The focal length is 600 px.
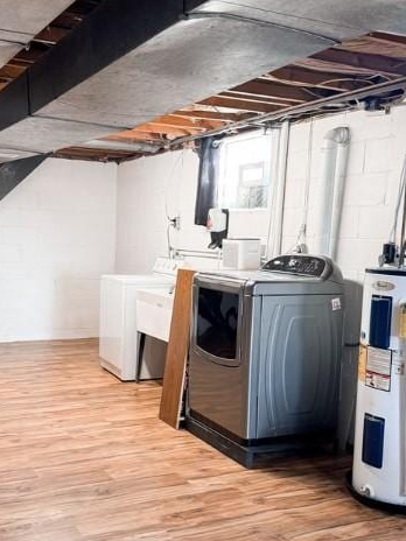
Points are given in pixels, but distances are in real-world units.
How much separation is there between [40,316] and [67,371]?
65.9 inches

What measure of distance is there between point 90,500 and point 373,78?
287cm

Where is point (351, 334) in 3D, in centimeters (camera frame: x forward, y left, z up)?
(401, -98, -42)

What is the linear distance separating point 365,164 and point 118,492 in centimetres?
250

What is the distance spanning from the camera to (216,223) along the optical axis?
5.14 meters

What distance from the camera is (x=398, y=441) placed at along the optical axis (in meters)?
2.98

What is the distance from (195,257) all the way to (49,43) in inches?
117

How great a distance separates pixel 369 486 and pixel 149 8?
2.47m

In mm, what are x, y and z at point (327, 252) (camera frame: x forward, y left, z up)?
(4108, -835, 120)

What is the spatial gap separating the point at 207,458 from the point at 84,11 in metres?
2.56

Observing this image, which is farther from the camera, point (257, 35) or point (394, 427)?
point (394, 427)

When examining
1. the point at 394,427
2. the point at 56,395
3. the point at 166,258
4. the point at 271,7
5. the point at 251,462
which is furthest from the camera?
the point at 166,258

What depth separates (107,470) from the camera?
10.9 ft

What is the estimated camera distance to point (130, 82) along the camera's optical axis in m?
2.59

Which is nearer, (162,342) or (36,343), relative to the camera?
(162,342)

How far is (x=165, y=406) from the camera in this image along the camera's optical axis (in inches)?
171

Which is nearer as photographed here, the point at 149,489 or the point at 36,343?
the point at 149,489

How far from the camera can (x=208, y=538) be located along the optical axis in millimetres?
2644

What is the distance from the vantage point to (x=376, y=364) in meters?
3.07

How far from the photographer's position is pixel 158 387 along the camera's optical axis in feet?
17.0

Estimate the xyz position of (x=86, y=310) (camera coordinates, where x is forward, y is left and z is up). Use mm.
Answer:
(7362, 1451, -504)

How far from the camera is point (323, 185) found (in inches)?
162

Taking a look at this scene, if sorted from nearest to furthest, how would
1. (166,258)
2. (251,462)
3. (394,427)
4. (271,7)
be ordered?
(271,7) < (394,427) < (251,462) < (166,258)
